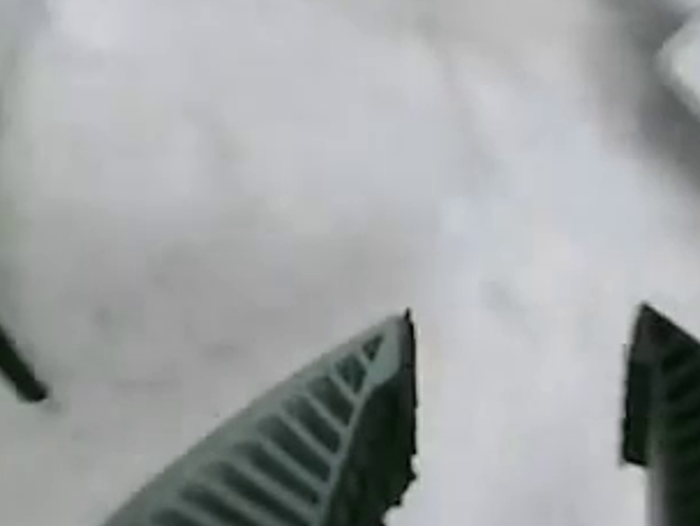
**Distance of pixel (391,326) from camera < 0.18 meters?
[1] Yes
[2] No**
[1]

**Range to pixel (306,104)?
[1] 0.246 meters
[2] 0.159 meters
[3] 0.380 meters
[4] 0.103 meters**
[2]

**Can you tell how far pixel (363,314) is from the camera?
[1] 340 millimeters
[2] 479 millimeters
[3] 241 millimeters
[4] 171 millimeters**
[4]

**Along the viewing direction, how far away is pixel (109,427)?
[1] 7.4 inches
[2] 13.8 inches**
[1]

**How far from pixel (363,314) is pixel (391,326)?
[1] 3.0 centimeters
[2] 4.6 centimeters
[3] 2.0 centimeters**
[2]

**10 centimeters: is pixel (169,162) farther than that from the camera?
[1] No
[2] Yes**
[2]

